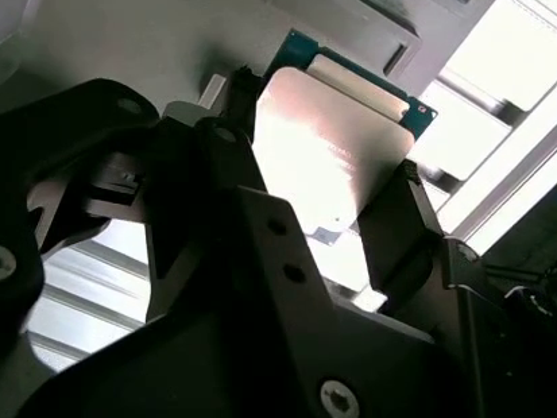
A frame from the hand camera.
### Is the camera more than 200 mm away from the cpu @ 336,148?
no

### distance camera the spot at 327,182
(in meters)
0.148

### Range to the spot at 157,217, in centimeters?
11.1

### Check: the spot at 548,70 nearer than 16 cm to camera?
no

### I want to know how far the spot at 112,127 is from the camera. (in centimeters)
10.0

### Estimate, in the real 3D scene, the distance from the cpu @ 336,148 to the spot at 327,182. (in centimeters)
1.0

